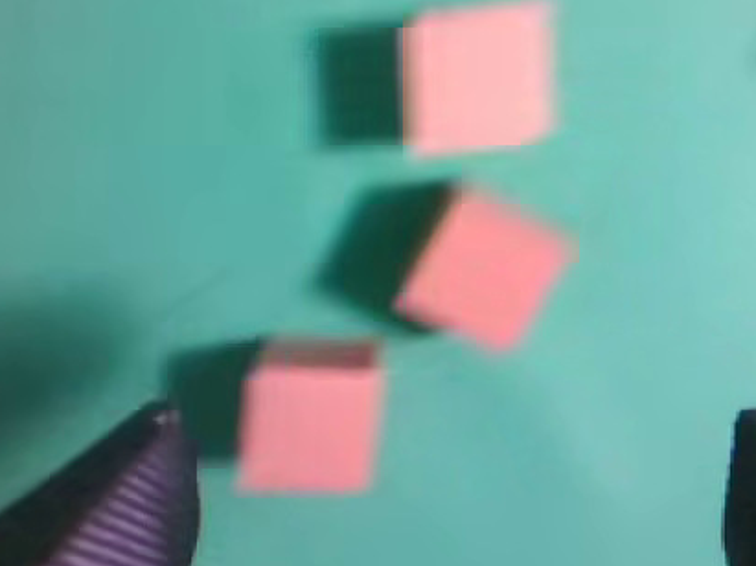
**In this image, is the shaded cube at (311,407) narrower than 0.66 in? (yes/no)**
No.

